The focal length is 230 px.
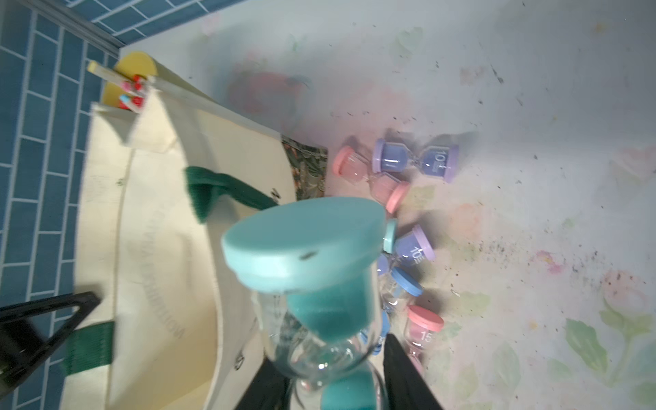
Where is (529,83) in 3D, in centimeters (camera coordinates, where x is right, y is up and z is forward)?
(24.6, 14.5, 28.2)

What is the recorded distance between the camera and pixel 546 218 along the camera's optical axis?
0.265 metres

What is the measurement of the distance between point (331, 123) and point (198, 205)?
26.9 cm

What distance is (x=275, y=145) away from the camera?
289mm

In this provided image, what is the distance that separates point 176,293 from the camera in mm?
307

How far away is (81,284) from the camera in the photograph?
0.249 m

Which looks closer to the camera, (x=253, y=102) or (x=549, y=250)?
(x=549, y=250)

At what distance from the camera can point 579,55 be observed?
26.7 cm

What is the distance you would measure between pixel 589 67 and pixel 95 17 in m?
0.922

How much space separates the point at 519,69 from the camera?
11.28 inches

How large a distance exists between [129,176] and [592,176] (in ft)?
1.719

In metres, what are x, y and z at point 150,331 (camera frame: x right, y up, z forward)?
(-0.216, -0.137, 0.276)

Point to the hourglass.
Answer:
[304,248]

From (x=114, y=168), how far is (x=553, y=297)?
1.662ft

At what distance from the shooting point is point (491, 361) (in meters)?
0.274

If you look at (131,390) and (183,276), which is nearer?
(131,390)

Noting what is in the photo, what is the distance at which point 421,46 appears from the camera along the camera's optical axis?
332 mm

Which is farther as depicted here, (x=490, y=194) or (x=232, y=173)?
(x=490, y=194)
